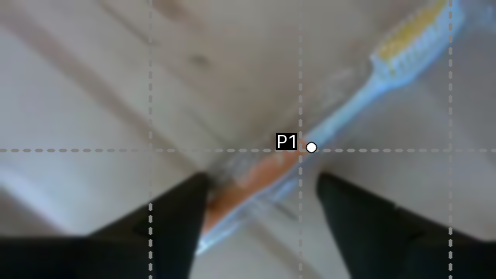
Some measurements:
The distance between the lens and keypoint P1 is 4 inches.
